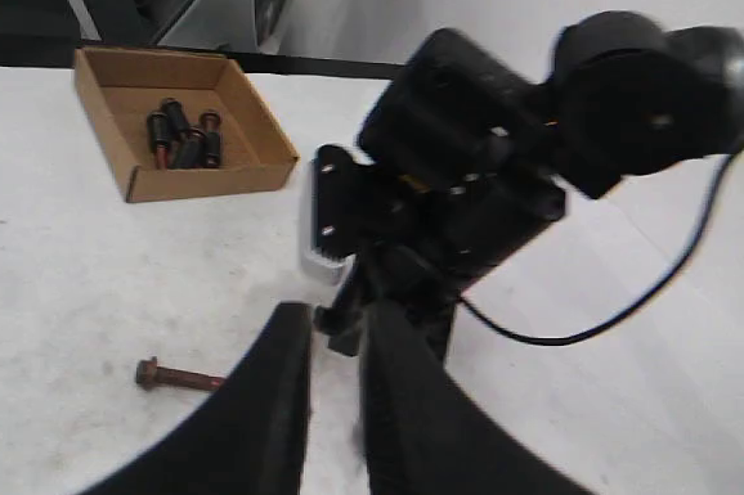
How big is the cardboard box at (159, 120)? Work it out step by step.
Actual size ≈ 15.8 cm
Edges: (93, 126), (267, 111)
Size in pixels = sqrt((267 - 93)^2 + (126 - 111)^2) = 175 px
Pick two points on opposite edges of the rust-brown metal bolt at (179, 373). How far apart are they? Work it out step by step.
Actual size ≈ 4.4 cm
Edges: (137, 373), (206, 374)
Size in pixels = sqrt((206 - 137)^2 + (374 - 373)^2) = 69 px
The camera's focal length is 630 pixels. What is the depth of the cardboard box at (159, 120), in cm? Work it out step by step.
Distance = focal length * actual size / size in pixels = 630 * 15.8 / 175 = 56.9 cm
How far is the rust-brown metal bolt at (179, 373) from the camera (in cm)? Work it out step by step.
Distance = focal length * actual size / size in pixels = 630 * 4.4 / 69 = 40.2 cm
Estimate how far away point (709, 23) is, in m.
0.721
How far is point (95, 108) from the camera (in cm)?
53.8
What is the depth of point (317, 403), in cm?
44.0
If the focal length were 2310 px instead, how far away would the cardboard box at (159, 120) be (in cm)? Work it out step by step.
Distance = focal length * actual size / size in pixels = 2310 * 15.8 / 175 = 208.6 cm
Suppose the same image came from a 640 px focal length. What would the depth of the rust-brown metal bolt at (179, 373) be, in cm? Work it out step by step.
Distance = focal length * actual size / size in pixels = 640 * 4.4 / 69 = 40.8 cm
